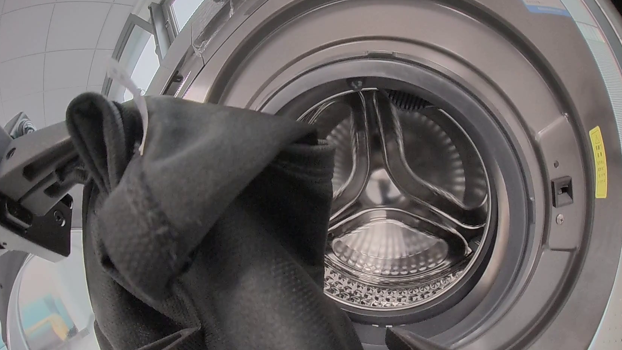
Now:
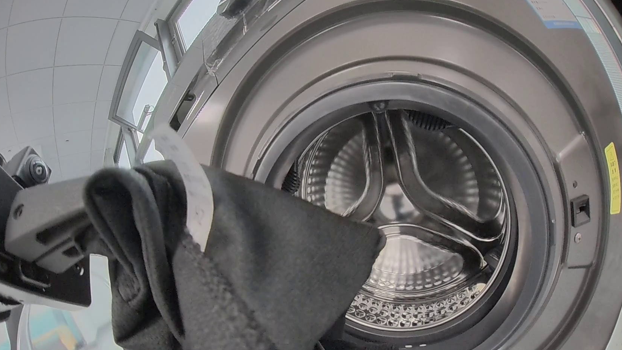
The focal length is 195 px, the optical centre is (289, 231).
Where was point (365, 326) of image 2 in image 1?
[349, 306]
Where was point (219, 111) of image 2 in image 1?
[204, 90]
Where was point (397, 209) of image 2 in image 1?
[384, 194]
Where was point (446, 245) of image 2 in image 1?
[432, 231]
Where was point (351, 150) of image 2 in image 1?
[340, 135]
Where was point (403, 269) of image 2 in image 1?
[389, 254]
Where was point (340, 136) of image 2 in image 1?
[330, 121]
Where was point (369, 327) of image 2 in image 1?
[352, 307]
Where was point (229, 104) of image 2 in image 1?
[214, 83]
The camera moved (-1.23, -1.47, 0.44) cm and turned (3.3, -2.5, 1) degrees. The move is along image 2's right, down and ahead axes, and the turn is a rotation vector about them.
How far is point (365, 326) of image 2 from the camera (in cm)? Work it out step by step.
In image 1: (349, 306)
Lens distortion: too large to triangulate
Depth by eye ~ 27.5 cm
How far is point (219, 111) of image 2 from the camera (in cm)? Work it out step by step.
In image 1: (204, 90)
Lens distortion: too large to triangulate
Depth by eye ~ 20.6 cm
